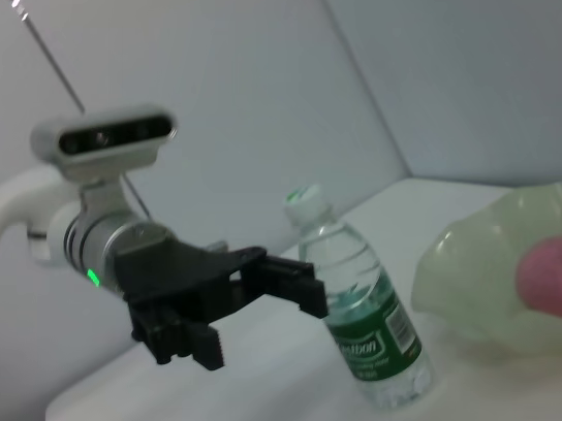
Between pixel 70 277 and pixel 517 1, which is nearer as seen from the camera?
pixel 517 1

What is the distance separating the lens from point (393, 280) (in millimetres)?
662

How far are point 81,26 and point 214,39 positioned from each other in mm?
170

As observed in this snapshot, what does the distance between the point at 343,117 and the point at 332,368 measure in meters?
0.452

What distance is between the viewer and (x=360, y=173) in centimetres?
93.5

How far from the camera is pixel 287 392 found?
55.8 centimetres

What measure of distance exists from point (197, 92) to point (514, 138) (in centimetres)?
41.1

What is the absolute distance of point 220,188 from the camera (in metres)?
0.876

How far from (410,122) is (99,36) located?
0.428 meters

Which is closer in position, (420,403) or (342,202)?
(420,403)

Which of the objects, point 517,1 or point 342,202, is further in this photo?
point 342,202

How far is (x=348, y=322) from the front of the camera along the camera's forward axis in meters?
0.447

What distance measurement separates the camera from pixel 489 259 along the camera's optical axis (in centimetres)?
55.5

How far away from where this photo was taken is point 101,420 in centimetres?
68.4

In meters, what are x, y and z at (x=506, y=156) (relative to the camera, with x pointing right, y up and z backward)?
(0.262, 0.063, -0.728)

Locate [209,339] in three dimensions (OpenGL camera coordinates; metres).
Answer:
(-0.038, -0.068, -0.328)

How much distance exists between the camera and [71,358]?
841mm

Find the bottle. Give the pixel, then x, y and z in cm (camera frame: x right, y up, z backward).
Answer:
(364, 318), at (5.9, -7.7, -44.4)
